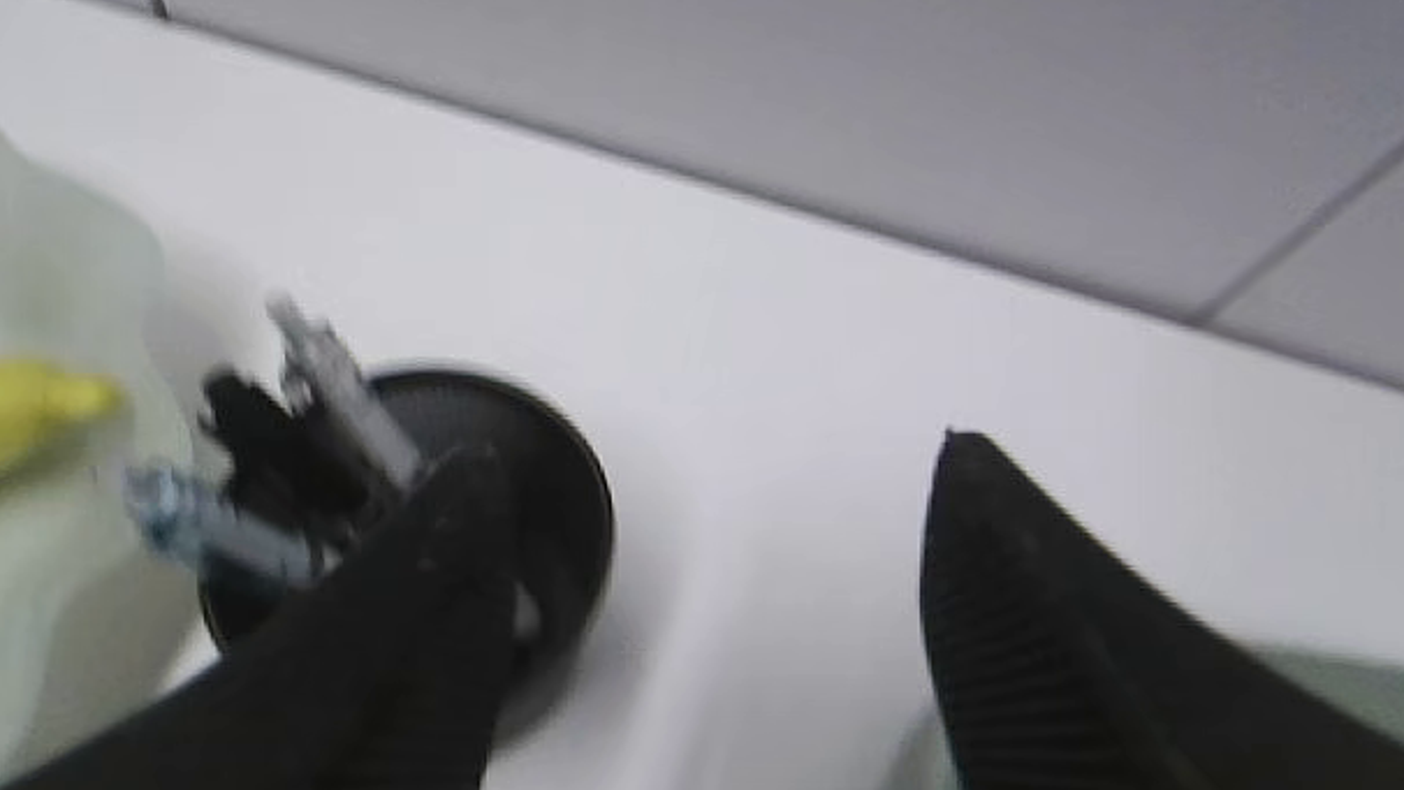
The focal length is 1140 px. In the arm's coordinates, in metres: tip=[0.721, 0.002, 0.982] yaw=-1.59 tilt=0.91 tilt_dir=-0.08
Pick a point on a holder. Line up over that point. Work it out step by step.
Holder: at (573, 501)
Where the gripper would land: (650, 750)
Gap right in the image: about -0.021 m
Gap up in the image: about 0.042 m
Image right, in the arm's axes = (cos(yaw), sin(yaw)) = (cos(-1.59), sin(-1.59)) = (-0.019, -1.000)
Image up, in the arm's axes = (-sin(yaw), cos(yaw)) = (1.000, -0.019)
Move = gap right * image right + gap up * image up = -0.021 * (-0.019, -1.000) + 0.042 * (1.000, -0.019) = (0.042, 0.020) m
Goal = tip + move = (0.721, 0.002) + (0.042, 0.020) = (0.763, 0.022) m
Distance to move = sqrt(0.042^2 + 0.020^2) = 0.047 m
Lined up before moving (within 0.02 m)? 0.047 >= 0.02, so no
